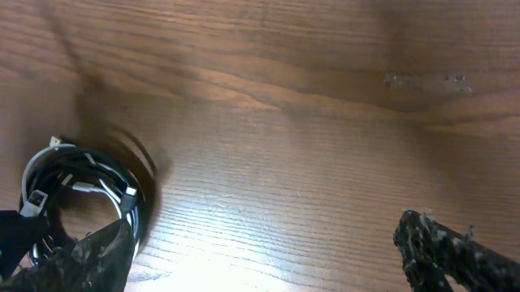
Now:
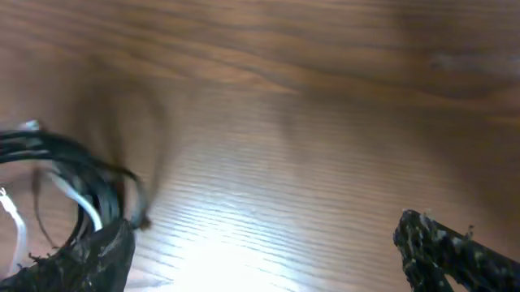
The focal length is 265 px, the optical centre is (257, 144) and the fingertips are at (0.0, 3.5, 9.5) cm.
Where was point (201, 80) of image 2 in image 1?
[191, 98]
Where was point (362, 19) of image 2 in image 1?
[329, 46]
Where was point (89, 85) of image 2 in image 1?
[90, 102]
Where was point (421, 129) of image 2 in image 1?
[380, 137]
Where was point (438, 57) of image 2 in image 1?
[389, 76]
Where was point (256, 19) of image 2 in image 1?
[238, 45]
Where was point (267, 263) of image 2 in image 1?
[254, 254]
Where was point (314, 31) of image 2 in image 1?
[288, 56]
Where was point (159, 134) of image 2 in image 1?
[155, 145]
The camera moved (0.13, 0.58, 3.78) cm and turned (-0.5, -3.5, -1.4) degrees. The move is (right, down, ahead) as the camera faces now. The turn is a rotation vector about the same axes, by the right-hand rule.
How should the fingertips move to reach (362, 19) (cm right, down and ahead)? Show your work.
Match in image 1: (329, 46)
Lens distortion: small
With the camera's turn undone = (329, 46) rotated by (0.5, 3.5, 1.4) degrees = (349, 43)
Shift in y = 43 - 19 = 24 px
Pixels from centre = 43 - 144 = -101 px
Depth = (focal length * move down - pixels from centre * move ahead) / shift = (265 * 0.58 - (-101) * 3.78) / 24 = (153.7 - (-381.78)) / 24 = 535.48 / 24 = 22.3 cm
Right of the camera: about 9.0 cm
Down from the camera: about -10.7 cm
Offset = (right, down, depth) - fingertips = (9.0, -10.7, 22.3) - (0.0, 3.5, 9.5) = (9.0, -14.2, 12.8) cm
Is that point where the fingertips would close? no
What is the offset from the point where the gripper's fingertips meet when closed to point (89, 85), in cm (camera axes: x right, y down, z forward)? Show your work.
Match in image 1: (90, 102)
Lens distortion: small
With the camera's turn undone = (90, 102) rotated by (0.5, 3.5, 1.4) degrees = (113, 97)
Shift in x = 113 - 89 = 24 px
Pixels from centre = 113 - 257 = -144 px
Depth = (focal length * move right - pixels from centre * move ahead) / shift = (265 * 0.13 - (-144) * 3.78) / 24 = (34.45 - (-544.32)) / 24 = 578.77 / 24 = 24.1 cm
Right of the camera: about -15.5 cm
Down from the camera: about -5.5 cm
Offset = (right, down, depth) - fingertips = (-15.5, -5.5, 24.1) - (0.0, 3.5, 9.5) = (-15.5, -9.0, 14.6) cm
Is that point where the fingertips would close? no
